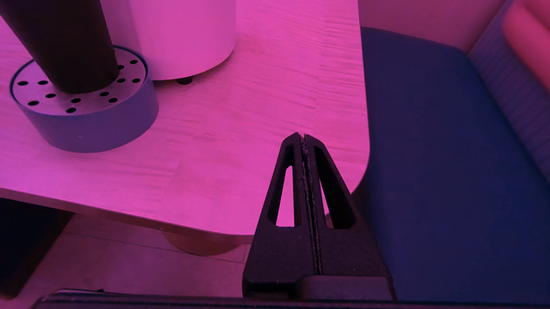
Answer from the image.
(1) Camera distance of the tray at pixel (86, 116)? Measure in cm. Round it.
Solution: 24 cm
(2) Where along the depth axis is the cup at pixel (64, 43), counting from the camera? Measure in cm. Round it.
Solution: 22 cm
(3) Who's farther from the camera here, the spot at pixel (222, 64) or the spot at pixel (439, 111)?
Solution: the spot at pixel (439, 111)
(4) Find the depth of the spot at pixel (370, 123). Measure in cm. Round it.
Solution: 81 cm
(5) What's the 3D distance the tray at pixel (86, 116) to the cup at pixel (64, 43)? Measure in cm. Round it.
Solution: 6 cm
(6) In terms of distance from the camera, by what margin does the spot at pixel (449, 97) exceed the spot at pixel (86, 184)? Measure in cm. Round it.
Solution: 70 cm
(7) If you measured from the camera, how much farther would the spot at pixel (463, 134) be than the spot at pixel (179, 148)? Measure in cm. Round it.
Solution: 54 cm
